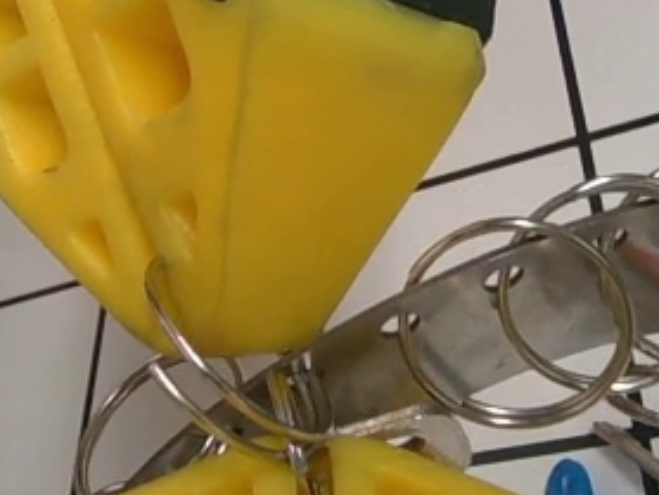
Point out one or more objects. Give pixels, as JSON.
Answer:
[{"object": "keyring", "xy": [453, 361]}]

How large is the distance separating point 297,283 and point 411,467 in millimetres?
20

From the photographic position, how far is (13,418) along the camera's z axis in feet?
1.248

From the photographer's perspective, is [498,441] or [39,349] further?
[39,349]

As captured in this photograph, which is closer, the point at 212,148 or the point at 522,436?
the point at 212,148

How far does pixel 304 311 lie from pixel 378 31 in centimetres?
3.0

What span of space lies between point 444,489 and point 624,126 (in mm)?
248

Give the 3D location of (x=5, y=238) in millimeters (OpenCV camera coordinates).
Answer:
(-152, -5, 439)

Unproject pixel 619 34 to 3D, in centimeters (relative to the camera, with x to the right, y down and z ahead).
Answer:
(10.2, -7.5, 32.4)

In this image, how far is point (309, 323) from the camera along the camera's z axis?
0.321 ft

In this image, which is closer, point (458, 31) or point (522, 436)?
point (458, 31)

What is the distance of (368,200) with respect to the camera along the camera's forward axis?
93 millimetres

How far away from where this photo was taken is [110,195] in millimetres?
91

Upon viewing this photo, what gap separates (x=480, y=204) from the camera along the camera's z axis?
0.320 metres

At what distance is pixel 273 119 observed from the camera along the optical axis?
0.080 m

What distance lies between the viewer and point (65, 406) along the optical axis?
0.370 metres

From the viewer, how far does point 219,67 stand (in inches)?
3.05

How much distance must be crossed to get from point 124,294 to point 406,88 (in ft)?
0.112
